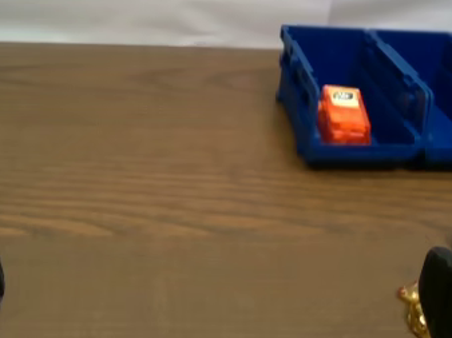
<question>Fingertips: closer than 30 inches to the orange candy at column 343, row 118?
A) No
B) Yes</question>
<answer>B</answer>
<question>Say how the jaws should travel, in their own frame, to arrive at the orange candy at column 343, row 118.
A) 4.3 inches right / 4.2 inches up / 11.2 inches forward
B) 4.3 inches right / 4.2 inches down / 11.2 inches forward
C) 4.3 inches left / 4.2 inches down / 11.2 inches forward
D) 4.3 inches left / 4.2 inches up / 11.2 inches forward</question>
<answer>B</answer>
